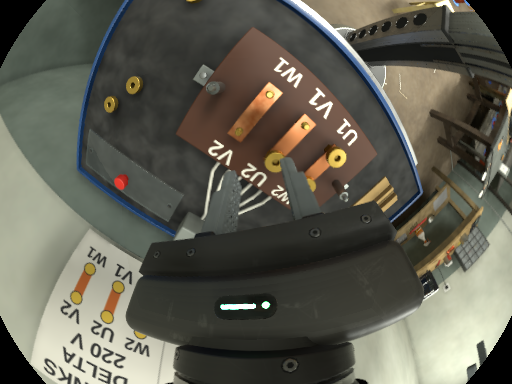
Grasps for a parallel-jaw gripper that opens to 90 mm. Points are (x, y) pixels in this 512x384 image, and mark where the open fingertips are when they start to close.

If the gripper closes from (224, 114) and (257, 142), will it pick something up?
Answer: Yes

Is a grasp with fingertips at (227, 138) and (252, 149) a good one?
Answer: No

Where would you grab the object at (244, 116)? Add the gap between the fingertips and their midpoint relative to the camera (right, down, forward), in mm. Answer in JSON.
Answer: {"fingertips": [[239, 101], [267, 122]], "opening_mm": 42, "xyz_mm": [-2, -94, 186]}

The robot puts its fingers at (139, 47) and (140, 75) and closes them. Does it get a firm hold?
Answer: No

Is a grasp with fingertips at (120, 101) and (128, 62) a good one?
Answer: No

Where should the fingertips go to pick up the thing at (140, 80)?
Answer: [[137, 99], [138, 69]]

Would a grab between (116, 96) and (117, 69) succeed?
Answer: No

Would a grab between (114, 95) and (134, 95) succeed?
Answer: No

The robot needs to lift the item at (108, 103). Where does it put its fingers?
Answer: [[112, 89], [115, 117]]

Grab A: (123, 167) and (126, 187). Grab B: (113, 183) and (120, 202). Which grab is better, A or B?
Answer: A

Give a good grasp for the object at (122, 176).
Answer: [[118, 168], [132, 187]]

